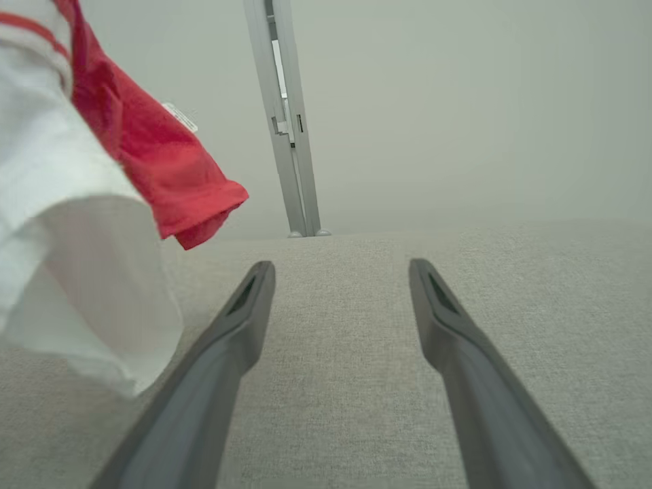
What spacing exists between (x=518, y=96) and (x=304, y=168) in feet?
1.449

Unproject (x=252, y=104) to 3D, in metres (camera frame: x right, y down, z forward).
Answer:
(-0.149, -0.285, 0.682)

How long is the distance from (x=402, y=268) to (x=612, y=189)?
0.621 meters

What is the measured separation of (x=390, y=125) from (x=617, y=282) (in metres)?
0.478

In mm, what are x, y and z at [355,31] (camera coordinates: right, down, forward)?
(54, -389, 604)

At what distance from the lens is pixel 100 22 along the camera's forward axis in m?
0.634

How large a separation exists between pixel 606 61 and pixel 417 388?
0.705 metres

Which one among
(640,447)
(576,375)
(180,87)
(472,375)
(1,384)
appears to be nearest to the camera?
(472,375)

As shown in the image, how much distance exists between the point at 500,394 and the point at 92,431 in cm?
28.3

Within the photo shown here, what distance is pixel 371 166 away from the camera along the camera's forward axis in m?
0.716

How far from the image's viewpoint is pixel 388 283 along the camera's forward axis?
1.133ft

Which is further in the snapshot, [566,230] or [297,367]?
[566,230]

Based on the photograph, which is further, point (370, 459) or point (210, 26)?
point (210, 26)

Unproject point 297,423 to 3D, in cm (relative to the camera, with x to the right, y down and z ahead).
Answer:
(-1.9, 12.0, 22.3)

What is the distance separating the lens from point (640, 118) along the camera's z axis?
0.615m

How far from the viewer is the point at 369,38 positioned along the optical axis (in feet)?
1.990

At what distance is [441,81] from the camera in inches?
24.67

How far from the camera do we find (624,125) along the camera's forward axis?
62.4 cm

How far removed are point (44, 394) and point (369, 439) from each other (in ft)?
0.875

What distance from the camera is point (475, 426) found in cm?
6.5

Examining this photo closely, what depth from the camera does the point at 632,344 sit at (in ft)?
0.813

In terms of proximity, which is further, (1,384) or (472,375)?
(1,384)

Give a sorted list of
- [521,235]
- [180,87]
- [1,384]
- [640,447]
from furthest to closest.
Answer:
[180,87]
[521,235]
[1,384]
[640,447]
